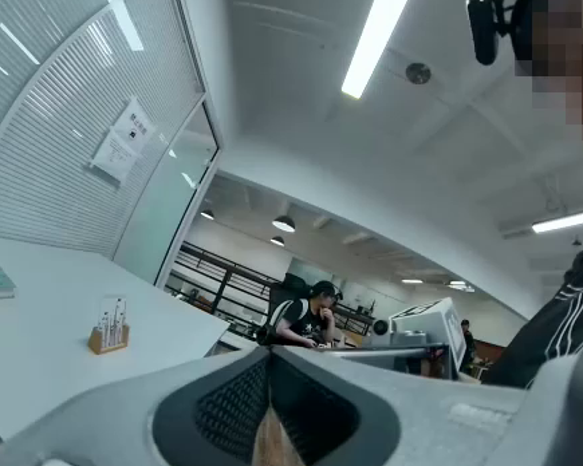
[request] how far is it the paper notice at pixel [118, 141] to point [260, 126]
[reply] ~2.16 m
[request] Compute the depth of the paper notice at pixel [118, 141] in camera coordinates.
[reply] ~0.91 m
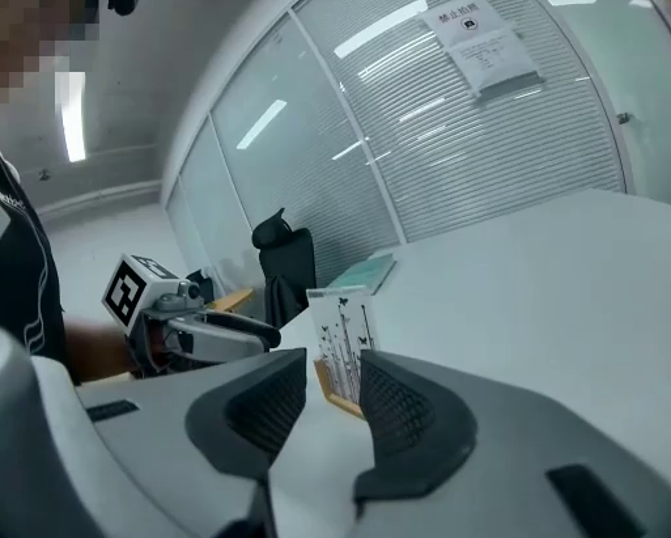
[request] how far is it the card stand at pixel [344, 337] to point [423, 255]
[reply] ~0.52 m
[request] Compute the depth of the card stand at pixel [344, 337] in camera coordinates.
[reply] ~0.19 m
